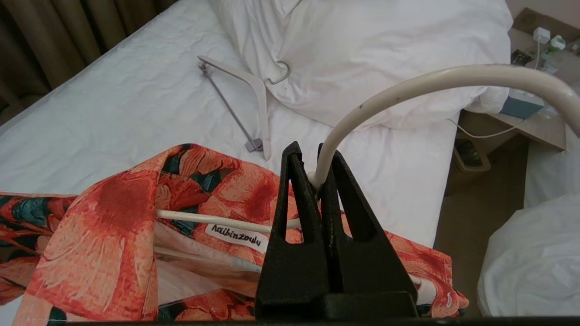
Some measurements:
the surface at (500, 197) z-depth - 159 cm.
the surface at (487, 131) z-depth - 131 cm.
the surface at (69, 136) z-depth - 78 cm.
